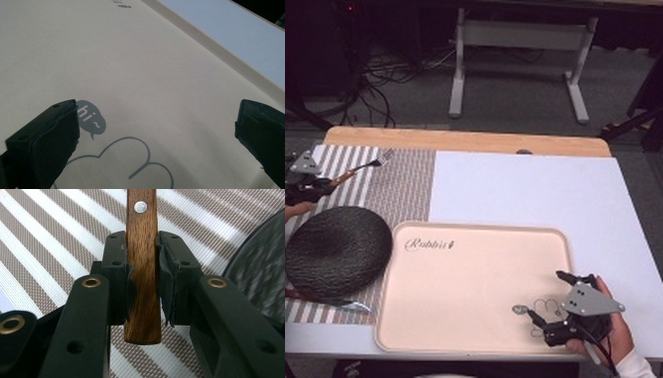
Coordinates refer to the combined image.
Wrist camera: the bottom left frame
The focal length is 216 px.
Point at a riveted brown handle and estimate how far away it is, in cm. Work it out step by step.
Pixel: (142, 239)
Endpoints: (126, 242), (155, 242)
Apparent size = 155 − 126 = 29 px
Real size ≈ 1.4 cm
Depth = focal length × real size ÷ apparent size = 216 × 1.4 ÷ 29 = 10.4 cm
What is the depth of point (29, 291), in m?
0.165
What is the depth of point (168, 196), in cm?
16.6
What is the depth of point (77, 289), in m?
0.073
